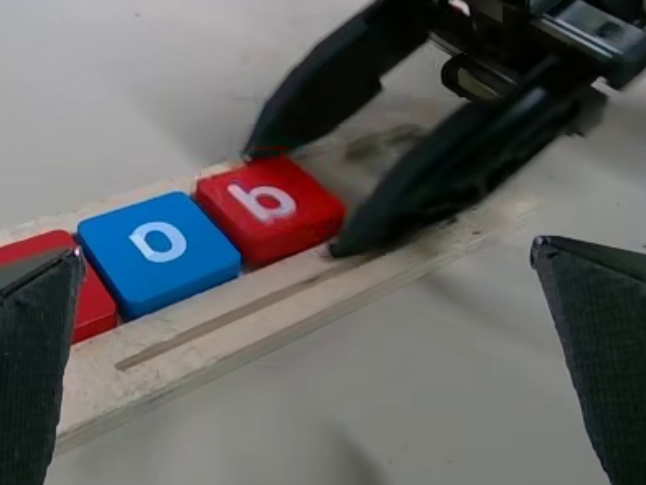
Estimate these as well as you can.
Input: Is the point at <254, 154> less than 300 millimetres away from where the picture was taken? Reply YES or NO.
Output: YES
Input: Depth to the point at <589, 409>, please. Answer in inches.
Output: 3.7 inches
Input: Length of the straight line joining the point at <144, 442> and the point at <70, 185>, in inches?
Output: 3.5 inches
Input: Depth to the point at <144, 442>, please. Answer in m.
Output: 0.128 metres
